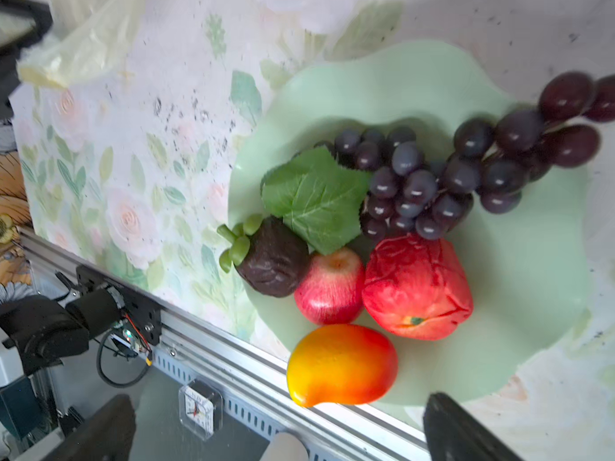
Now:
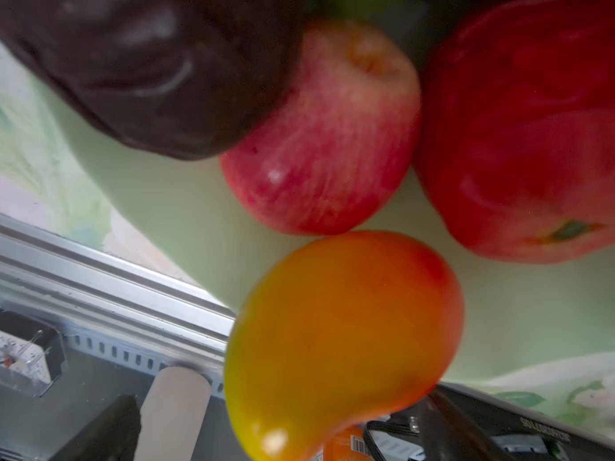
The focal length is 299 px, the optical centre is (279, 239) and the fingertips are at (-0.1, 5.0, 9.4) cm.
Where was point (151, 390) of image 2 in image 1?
[267, 449]
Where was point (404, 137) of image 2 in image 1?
[350, 287]
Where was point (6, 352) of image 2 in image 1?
[195, 405]
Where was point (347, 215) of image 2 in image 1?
[335, 316]
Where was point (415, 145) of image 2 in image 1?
[358, 289]
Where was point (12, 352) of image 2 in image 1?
[198, 405]
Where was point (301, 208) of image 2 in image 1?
[317, 313]
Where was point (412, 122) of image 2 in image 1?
[352, 282]
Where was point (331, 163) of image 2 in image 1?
[323, 297]
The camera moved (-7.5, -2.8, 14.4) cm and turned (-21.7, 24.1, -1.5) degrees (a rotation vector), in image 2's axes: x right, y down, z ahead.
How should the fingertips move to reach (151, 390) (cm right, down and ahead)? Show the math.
Same point in image 1: (267, 449)
Lens distortion: small, but non-square pixels can throw off triangulation
Depth: about 25.1 cm
Right of the camera: about -10.7 cm
Down from the camera: about 11.7 cm
From the fingertips = (right, down, depth) - fingertips = (-10.7, 11.7, 25.1) - (-0.1, 5.0, 9.4) = (-10.6, 6.7, 15.7) cm
Between the fingers? no
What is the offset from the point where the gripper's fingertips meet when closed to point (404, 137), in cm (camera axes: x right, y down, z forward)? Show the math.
Same point in image 1: (350, 287)
Lens distortion: small
Without the rotation = (350, 287) rotated by (21.7, -24.1, 1.5) degrees = (221, 171)
Shift in x = 221 - 404 = -183 px
Pixels from centre = 221 - 279 = -58 px
Depth = (focal length * move right - pixels from centre * move ahead) / shift = (299 * (-7.5) - (-58) * 14.4) / (-183) = (-2242.5 - (-835.2)) / (-183) = -1407.3 / (-183) = 7.7 cm
Right of the camera = (x - centre x) * depth / focal length = (404 - 279) * 7.7 / 299 = 3.2 cm
Down from the camera = (y - centre y) * depth / focal length = (137 - 239) * 7.7 / 299 = -2.6 cm
From the fingertips = (right, down, depth) - fingertips = (3.2, -2.6, 7.7) - (-0.1, 5.0, 9.4) = (3.3, -7.6, -1.7) cm
Between the fingers? no
